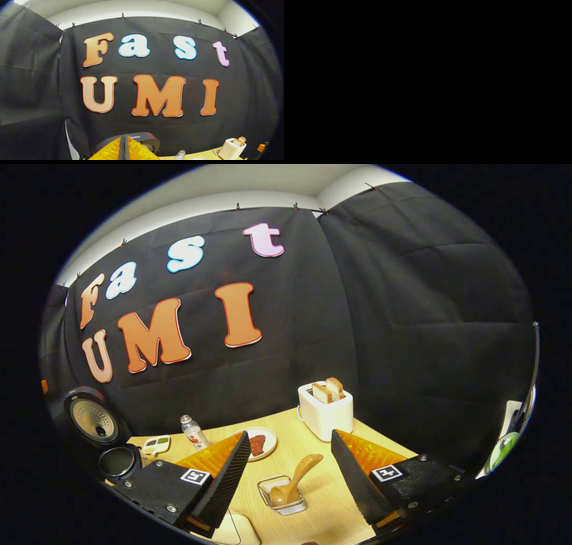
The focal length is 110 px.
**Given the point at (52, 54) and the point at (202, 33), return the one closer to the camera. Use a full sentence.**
Checking the point at (52, 54) against the point at (202, 33), the one with less depth is the point at (52, 54).

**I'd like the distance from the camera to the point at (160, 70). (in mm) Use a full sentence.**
From where the picture was taken, the point at (160, 70) is about 716 millimeters away.

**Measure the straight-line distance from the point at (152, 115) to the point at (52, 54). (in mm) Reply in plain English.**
Straight-line distance, the point at (152, 115) to the point at (52, 54): 1019 millimeters.

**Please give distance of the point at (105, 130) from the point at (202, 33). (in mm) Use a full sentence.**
A string stretched from the point at (105, 130) to the point at (202, 33) would measure 1282 millimeters.

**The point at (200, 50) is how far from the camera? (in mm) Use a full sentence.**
The point at (200, 50) sits 747 millimeters from the camera.

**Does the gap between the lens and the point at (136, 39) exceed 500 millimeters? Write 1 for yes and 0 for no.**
1

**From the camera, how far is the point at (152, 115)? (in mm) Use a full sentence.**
From the viewpoint of this photo, the point at (152, 115) is 674 millimeters away.

